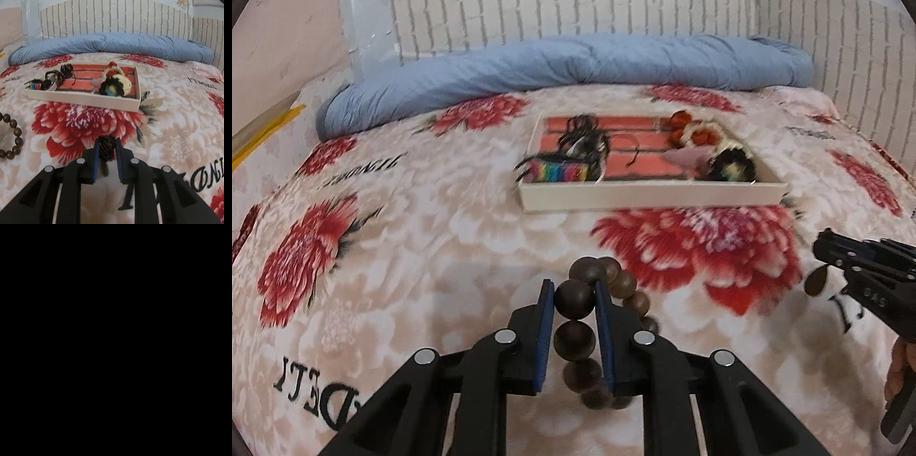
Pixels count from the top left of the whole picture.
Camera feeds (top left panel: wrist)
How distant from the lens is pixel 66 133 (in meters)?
0.187

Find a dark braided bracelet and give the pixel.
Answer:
(106, 148)

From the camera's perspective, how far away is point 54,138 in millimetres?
174

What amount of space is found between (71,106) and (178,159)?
255 mm

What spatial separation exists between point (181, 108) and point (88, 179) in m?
0.285

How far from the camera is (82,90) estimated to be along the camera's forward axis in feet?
0.954

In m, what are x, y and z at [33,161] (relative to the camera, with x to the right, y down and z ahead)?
(-0.139, 0.087, 0.135)

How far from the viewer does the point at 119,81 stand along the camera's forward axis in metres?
0.249

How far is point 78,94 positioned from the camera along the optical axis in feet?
0.731

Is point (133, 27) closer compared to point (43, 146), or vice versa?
point (43, 146)

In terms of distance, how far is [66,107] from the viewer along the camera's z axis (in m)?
0.238

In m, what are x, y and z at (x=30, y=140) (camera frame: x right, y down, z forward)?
(-0.166, 0.057, 0.165)

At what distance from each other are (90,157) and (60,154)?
102mm

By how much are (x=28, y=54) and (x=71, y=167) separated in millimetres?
1041

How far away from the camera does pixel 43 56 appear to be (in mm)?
637

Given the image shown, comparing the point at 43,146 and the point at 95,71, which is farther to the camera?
the point at 95,71

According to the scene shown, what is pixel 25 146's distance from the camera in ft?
0.498

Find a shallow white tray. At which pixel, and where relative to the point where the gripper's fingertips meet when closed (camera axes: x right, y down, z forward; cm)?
[82, 101], offset (-6.1, -6.3, 10.5)
